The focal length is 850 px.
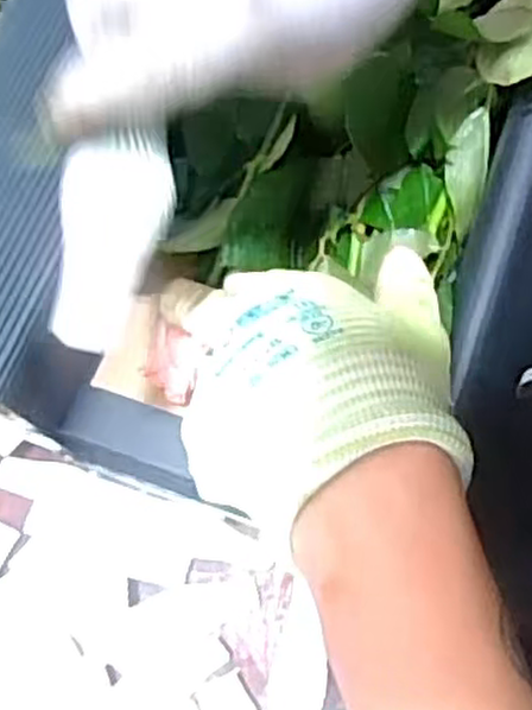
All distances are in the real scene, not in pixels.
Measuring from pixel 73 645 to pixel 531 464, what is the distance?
270mm

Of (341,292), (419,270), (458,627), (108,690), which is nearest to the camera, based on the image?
(458,627)

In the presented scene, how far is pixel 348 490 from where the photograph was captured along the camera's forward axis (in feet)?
0.799

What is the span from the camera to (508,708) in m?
0.232

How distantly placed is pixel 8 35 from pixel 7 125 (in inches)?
1.68

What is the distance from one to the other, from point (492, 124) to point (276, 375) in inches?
7.23

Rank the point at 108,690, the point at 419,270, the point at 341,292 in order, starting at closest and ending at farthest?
the point at 341,292
the point at 419,270
the point at 108,690

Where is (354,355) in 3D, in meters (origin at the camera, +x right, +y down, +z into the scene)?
(0.028, 0.000, 0.271)

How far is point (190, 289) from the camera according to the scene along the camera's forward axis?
0.372 meters

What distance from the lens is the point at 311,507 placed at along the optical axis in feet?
0.806

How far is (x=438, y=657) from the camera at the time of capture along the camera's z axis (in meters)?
0.232

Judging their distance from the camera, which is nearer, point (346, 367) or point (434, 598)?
point (434, 598)

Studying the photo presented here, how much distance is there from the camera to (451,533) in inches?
9.46

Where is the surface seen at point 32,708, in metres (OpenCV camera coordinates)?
(-0.115, 0.174, 0.456)

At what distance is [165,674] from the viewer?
17.74 inches

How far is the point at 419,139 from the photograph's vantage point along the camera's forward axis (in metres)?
0.377

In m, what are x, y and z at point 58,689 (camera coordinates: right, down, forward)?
(-0.103, 0.165, 0.457)

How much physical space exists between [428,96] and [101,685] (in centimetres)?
32.9

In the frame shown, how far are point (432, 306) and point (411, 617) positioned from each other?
0.401ft

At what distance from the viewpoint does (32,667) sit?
46.0cm

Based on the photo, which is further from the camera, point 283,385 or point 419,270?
point 419,270

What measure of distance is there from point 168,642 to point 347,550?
0.243 m

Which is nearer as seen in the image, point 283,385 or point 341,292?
point 283,385
